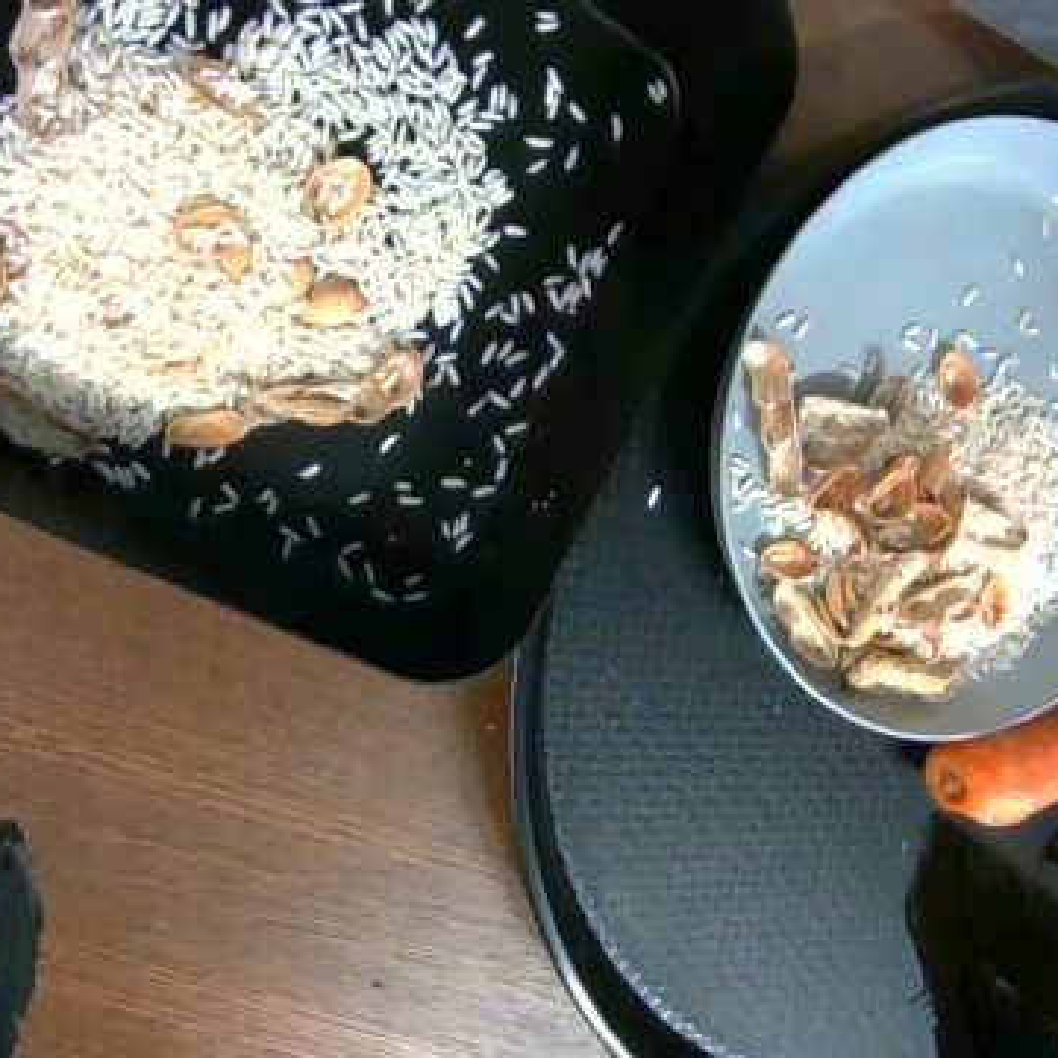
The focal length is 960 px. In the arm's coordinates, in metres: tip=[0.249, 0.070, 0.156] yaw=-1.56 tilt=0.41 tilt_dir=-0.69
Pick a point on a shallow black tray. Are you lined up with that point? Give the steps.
Shallow black tray: at (671, 177)
Spot straight below the gripper: (304, 573)
Offset right in the image: about 0.102 m
Offset up in the image: about 0.107 m
Image right, in the arm's axes = (cos(yaw), sin(yaw)) = (cos(-1.56), sin(-1.56)) = (0.011, -1.000)
Image up, in the arm's axes = (-sin(yaw), cos(yaw)) = (1.000, 0.011)
Move = offset right * image right + offset up * image up = 0.102 * (0.011, -1.000) + 0.107 * (1.000, 0.011) = (0.108, -0.101) m
Goal = tip + move = (0.249, 0.070) + (0.108, -0.101) = (0.357, -0.031) m
Distance to move = sqrt(0.108^2 + (-0.101)^2) = 0.148 m
Lined up (within 0.02 m)? 0.148 >= 0.02, so no
